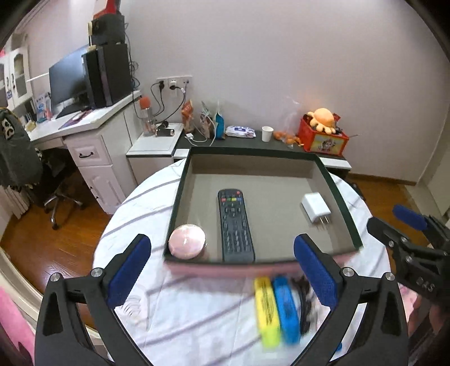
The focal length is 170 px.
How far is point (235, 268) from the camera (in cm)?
18.5
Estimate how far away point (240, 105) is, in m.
1.063
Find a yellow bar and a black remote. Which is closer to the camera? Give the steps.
Yellow bar: at (267, 312), depth ≈ 16.7 cm
Black remote: at (236, 222), depth ≈ 25.9 cm
Compare the depths: 16.7 < 25.9
Closer: yellow bar
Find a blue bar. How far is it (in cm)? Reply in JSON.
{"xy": [287, 308], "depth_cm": 16.8}
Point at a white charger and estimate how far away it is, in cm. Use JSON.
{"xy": [315, 207], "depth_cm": 27.2}
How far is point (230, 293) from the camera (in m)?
0.197
